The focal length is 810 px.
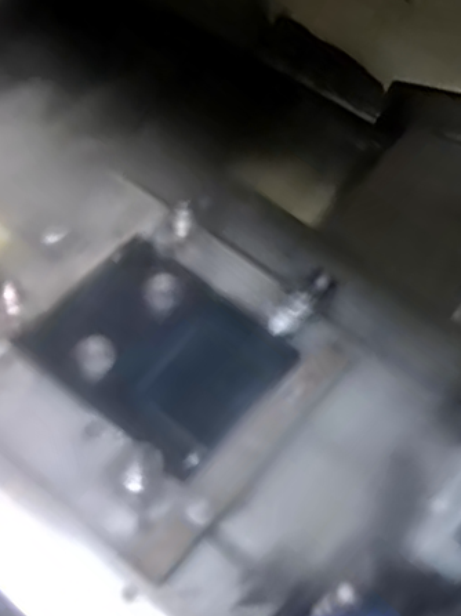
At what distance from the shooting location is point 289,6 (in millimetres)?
1720

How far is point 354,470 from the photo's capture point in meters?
0.86

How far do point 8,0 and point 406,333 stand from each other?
4.063 ft

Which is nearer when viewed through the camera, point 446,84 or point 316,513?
point 316,513

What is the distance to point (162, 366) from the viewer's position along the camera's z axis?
2.931ft

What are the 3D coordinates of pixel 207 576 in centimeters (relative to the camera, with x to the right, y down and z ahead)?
(-2.3, 26.8, 79.9)

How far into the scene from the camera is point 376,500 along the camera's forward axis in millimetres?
833

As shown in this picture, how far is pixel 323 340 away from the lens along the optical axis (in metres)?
0.96

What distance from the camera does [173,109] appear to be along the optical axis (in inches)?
77.44

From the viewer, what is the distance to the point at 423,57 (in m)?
1.63

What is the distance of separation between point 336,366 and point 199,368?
0.16 m

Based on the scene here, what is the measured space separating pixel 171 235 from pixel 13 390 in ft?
0.88

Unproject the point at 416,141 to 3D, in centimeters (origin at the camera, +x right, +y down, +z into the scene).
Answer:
(36.6, -32.9, 168.3)

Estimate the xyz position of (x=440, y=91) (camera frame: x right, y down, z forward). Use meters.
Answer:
(0.402, -0.414, 1.639)

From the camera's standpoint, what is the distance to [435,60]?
1618mm

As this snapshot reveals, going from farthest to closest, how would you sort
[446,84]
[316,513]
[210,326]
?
[446,84], [210,326], [316,513]

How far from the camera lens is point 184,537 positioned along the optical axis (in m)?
0.79

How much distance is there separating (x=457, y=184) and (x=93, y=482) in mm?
1106

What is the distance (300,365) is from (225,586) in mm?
261

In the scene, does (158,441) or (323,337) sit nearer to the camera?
(158,441)

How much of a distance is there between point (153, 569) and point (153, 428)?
0.14 meters

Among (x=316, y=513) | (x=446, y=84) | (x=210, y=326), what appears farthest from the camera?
(x=446, y=84)
